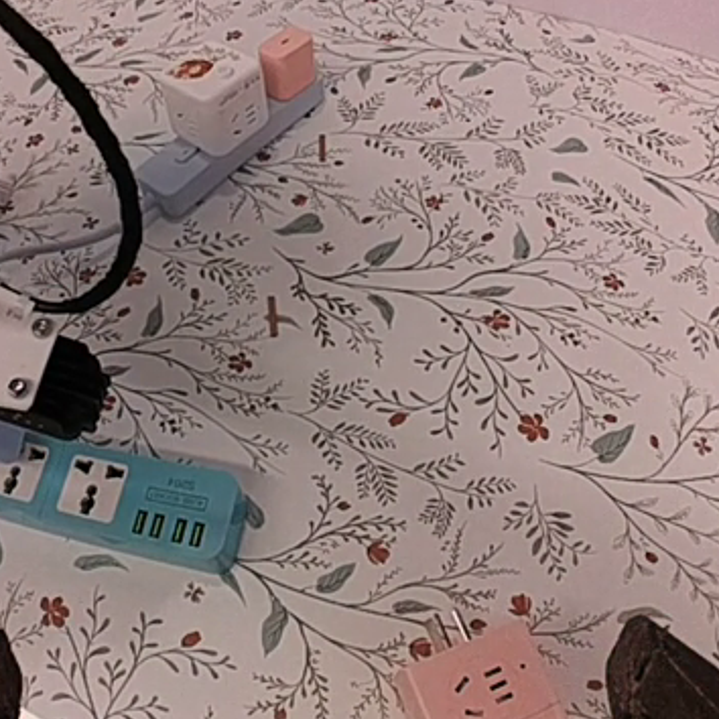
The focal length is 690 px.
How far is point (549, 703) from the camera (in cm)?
24.8
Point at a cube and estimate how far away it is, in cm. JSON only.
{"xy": [214, 88], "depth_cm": 44.2}
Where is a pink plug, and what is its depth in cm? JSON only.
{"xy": [480, 701], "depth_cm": 25.3}
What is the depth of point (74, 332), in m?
0.444
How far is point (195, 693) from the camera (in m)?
0.314
